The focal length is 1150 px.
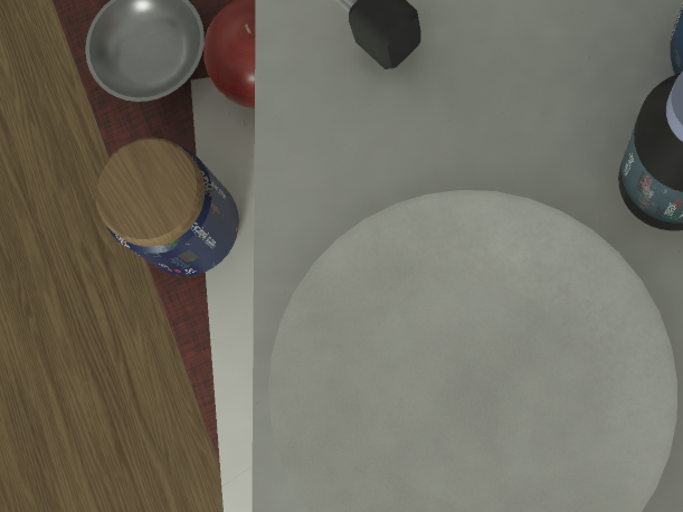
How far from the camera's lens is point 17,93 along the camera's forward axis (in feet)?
6.07

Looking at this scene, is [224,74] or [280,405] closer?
[280,405]

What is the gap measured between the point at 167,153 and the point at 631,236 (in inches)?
13.56

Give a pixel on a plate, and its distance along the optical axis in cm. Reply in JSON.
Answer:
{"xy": [473, 387], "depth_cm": 49.3}

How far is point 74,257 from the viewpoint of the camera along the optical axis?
1.78m

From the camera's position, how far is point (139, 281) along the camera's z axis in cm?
175.5

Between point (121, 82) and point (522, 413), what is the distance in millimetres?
490

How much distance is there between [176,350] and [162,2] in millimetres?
928

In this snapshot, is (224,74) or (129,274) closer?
(224,74)

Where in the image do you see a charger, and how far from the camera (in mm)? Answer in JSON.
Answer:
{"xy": [381, 22], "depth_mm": 498}

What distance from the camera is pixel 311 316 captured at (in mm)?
496

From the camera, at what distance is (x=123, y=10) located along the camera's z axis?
87.1 cm

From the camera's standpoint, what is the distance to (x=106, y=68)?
2.838 feet

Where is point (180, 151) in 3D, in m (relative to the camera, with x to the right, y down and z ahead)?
(-0.105, -0.068, 0.741)

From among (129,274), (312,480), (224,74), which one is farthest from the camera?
(129,274)

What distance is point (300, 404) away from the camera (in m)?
0.49

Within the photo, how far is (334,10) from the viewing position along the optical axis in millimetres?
542

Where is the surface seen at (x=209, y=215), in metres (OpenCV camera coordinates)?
(-0.087, -0.027, 0.754)

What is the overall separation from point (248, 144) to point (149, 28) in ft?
0.41

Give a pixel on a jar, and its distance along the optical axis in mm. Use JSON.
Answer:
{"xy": [167, 207], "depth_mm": 734}
